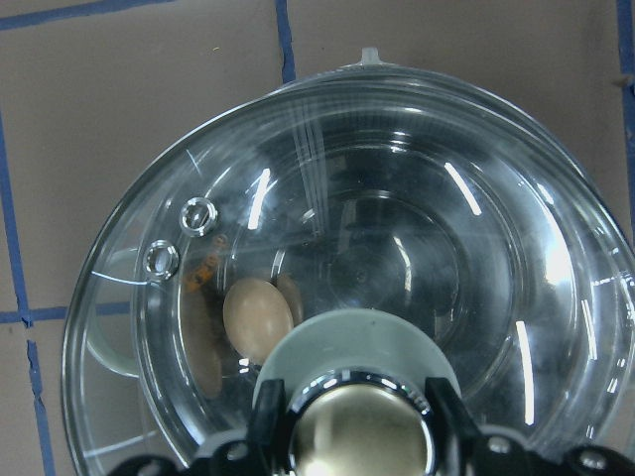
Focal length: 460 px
Prompt: Measured from the camera, is the point at 435,449 farther than the point at 544,163?
Response: No

Prompt: Between the point at 357,395 and the point at 444,28, what's the distance? Roughly is fine.
Response: 30 centimeters

Prompt: Is the point at 357,395 or is the point at 586,18 the farther one from the camera?
Response: The point at 586,18

